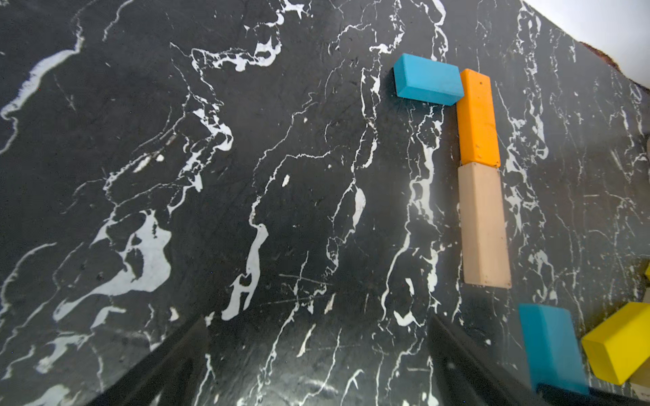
The width across the orange block at pixel (478,117) works out to 3.3 cm.
The segment joining the teal head block at pixel (427,79) and the orange block at pixel (478,117) has a length of 5.7 cm.
The maximum extent of the teal head block at pixel (427,79) is roughly 6.3 cm.
In this image, the depth of the partly built giraffe is roughly 18.5 cm.
